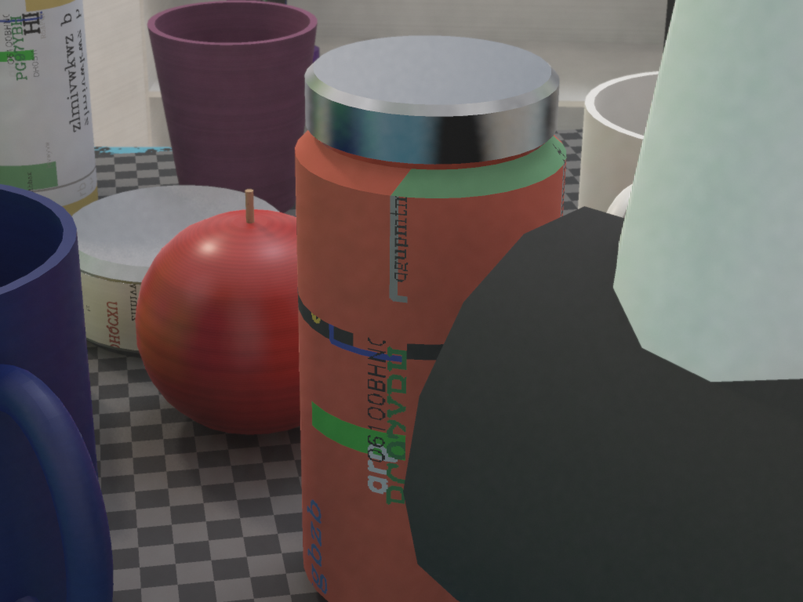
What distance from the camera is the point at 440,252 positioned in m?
0.343

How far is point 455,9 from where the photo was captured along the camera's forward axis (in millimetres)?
2144

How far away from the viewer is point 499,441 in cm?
26.2

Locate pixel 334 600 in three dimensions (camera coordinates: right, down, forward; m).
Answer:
(-0.017, 0.077, 0.395)

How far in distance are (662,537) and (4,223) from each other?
20.8 centimetres

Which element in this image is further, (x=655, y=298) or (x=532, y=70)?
(x=532, y=70)

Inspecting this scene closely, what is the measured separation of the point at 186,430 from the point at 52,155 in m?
0.147

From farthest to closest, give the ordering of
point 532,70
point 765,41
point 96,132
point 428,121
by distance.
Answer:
point 96,132 > point 532,70 > point 428,121 > point 765,41

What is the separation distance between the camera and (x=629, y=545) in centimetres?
24.6

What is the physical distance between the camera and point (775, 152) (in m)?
0.236

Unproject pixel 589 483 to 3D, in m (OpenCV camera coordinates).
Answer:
(0.031, 0.030, 0.250)

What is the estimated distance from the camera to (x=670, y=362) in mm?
250

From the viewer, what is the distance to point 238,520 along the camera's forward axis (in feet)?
1.450

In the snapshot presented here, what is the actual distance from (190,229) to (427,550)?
0.214 meters

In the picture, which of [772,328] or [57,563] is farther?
[57,563]

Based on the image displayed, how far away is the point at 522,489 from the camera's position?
0.259m

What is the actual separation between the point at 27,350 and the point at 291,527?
127 millimetres

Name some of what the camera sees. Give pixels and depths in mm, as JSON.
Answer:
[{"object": "jar", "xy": [400, 269], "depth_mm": 345}]
